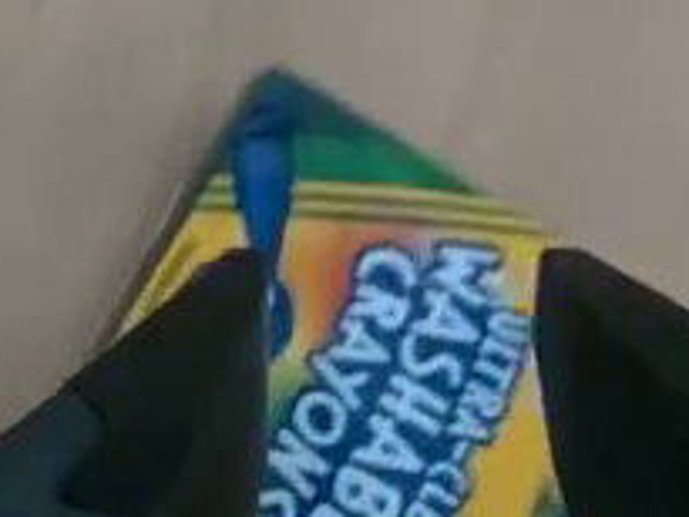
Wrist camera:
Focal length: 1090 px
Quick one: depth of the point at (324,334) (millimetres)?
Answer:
149 millimetres
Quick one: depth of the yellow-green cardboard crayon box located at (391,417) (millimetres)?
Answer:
149 millimetres
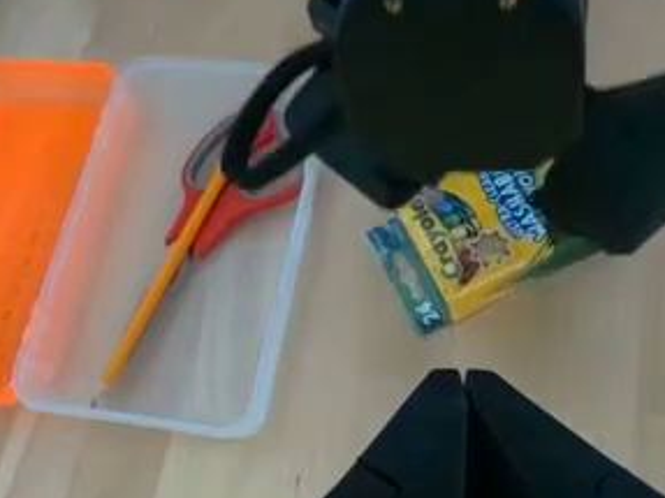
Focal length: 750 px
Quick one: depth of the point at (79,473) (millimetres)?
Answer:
404 millimetres
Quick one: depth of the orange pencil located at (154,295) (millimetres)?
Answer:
422 millimetres
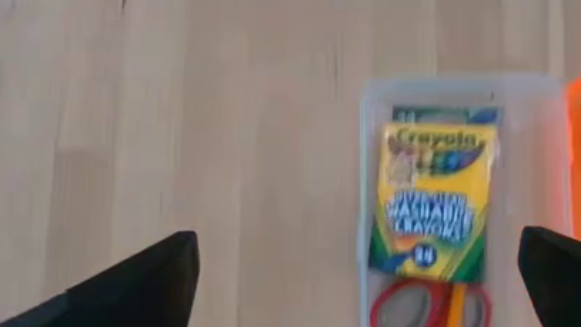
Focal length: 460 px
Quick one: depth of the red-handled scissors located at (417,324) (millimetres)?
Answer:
304 millimetres
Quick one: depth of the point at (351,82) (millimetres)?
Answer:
342 millimetres
